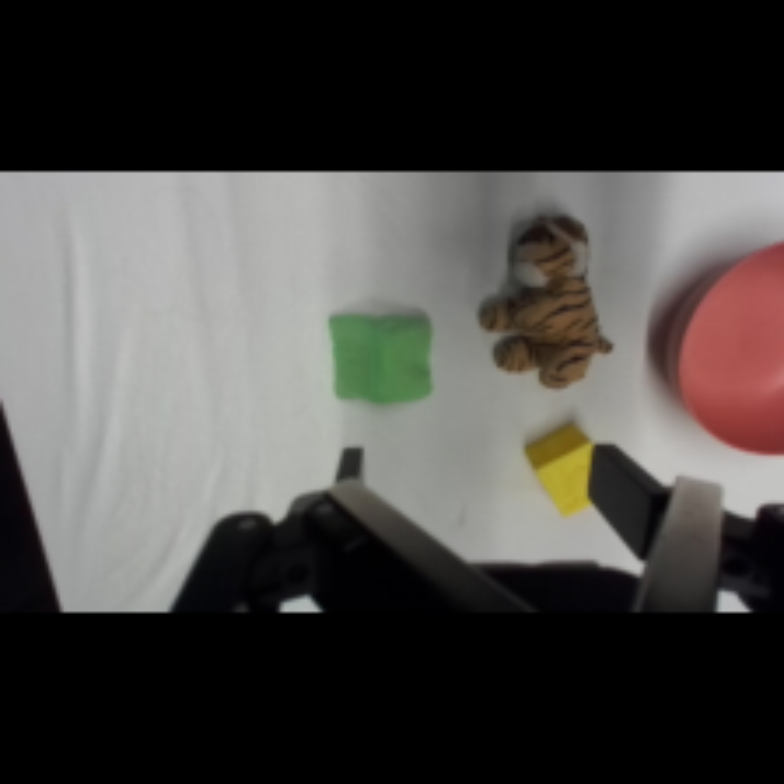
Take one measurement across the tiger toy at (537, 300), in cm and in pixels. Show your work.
True size ≈ 13.3 cm
Edge pixels: (521, 225), (556, 386)
Apparent size = √((556 − 521)² + (386 − 225)²) = 165 px
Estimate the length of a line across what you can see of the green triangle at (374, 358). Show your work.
True size ≈ 9.0 cm
Edge pixels: (334, 358), (428, 358)
Apparent size = 428 − 334 = 94 px
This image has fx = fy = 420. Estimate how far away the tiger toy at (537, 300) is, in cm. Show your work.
Distance from the camera = focal length × true size ÷ apparent size = 420 × 13.3 ÷ 165 = 33.9 cm
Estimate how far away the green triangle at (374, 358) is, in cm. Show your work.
Distance from the camera = focal length × true size ÷ apparent size = 420 × 9.0 ÷ 94 = 40.2 cm
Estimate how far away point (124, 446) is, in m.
0.462
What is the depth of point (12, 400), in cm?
45.8
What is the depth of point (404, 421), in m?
0.431
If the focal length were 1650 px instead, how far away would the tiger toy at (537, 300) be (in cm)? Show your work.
Distance from the camera = focal length × true size ÷ apparent size = 1650 × 13.3 ÷ 165 = 133.0 cm
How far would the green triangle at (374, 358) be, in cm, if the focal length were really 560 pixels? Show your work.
Distance from the camera = focal length × true size ÷ apparent size = 560 × 9.0 ÷ 94 = 53.6 cm
